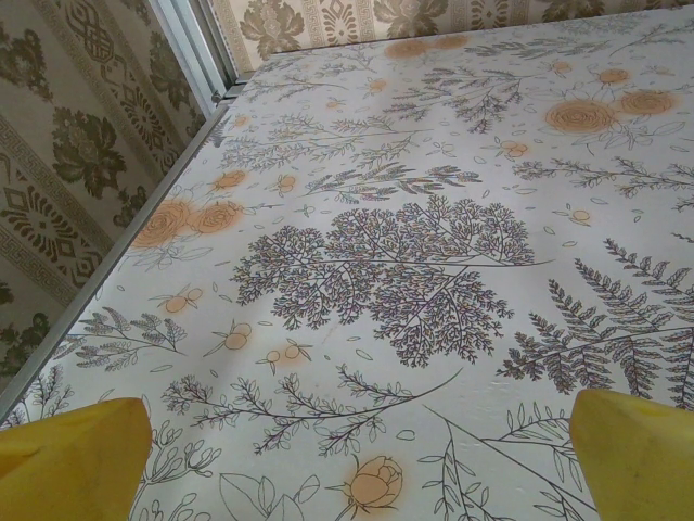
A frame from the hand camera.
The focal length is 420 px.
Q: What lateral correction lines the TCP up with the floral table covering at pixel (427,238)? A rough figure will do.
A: 4 centimetres right.
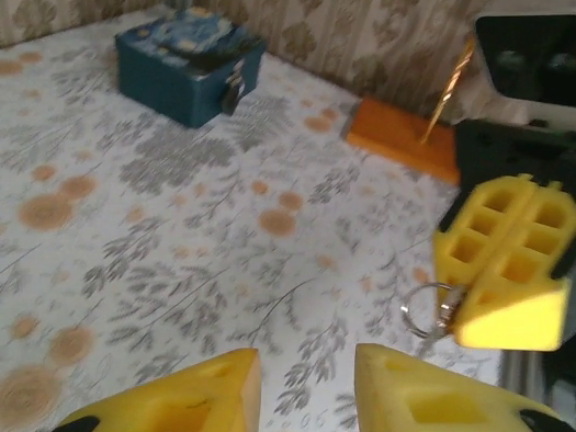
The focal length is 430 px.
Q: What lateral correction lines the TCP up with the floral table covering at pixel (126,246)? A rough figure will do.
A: 16 centimetres left.
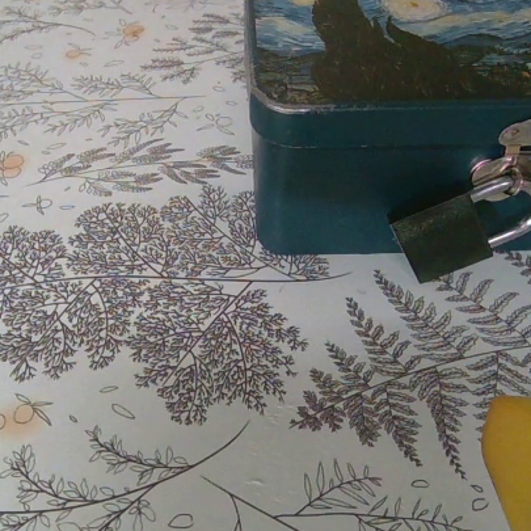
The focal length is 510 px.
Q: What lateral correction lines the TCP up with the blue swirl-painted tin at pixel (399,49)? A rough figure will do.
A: 6 centimetres right.
